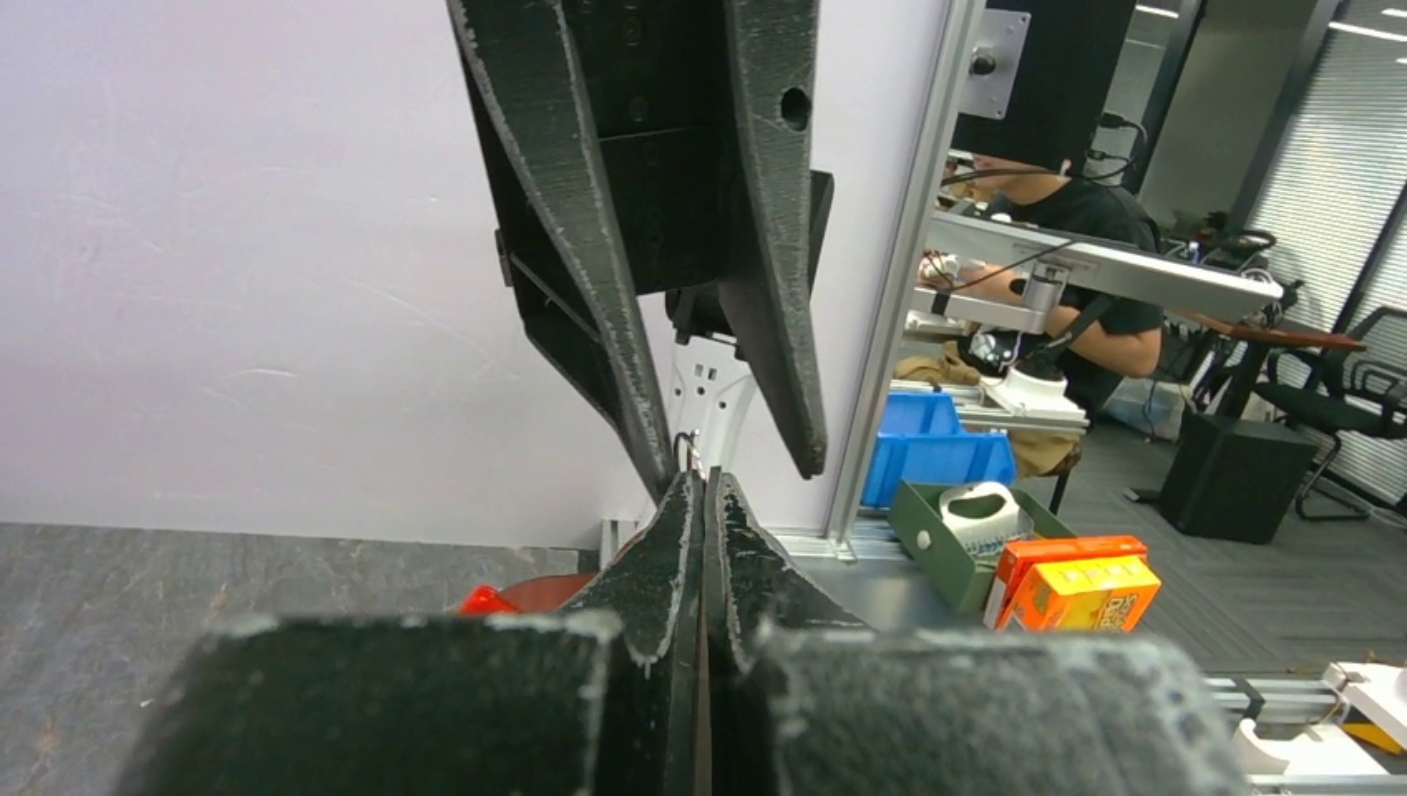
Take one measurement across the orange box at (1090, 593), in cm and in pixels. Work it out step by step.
Physical span ~ 14.2 cm
Edges: (1014, 593), (1153, 593)
Apparent span = 1153 - 1014 = 139 px
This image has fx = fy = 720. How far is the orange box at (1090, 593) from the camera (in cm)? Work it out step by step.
Depth = focal length * physical span / apparent span = 720 * 14.2 / 139 = 73.6 cm
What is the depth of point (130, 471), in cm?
77.6
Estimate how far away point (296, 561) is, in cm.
73.4
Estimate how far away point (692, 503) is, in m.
0.12
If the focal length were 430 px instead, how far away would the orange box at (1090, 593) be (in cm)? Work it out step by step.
Depth = focal length * physical span / apparent span = 430 * 14.2 / 139 = 43.9 cm
